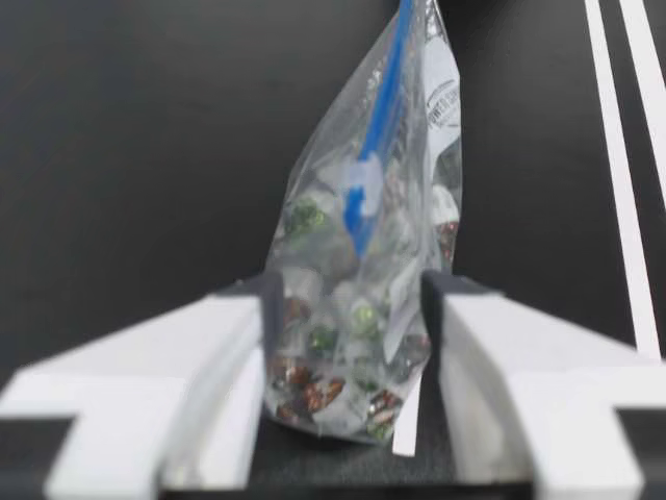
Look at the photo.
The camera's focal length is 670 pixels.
distance the surface at (79,59) to the surface at (476,116) ... 22 cm
less depth (the surface at (107,268) vs the surface at (624,169)) ... the surface at (107,268)
the surface at (79,59) depth value ... 37 cm
sensor-to-surface at (476,116) distance ... 37 cm
camera depth of the surface at (120,325) ... 27 cm
